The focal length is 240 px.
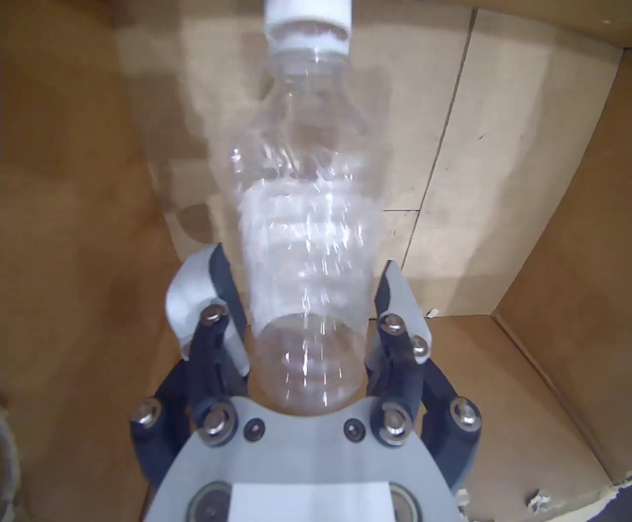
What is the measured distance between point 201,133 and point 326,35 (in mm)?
88

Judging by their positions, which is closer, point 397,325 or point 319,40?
point 319,40

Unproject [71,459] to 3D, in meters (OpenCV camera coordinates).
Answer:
(-0.086, 0.071, 0.075)

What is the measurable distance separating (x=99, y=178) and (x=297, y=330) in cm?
10.9

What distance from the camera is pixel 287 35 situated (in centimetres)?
7.0

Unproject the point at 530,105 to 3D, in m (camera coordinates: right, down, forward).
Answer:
(0.131, -0.093, 0.126)

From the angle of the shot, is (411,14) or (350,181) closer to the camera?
(350,181)

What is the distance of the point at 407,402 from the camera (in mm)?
66

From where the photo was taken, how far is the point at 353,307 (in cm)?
9.8

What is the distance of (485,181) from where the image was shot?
15.3 centimetres

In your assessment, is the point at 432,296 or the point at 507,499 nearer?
the point at 507,499

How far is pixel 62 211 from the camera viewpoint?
80 millimetres

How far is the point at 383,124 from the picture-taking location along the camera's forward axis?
5.17 inches

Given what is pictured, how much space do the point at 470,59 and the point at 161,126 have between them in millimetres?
168

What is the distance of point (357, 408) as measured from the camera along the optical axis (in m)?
0.063

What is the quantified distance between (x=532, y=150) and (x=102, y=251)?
24.8cm

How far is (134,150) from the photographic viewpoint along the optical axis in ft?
0.404
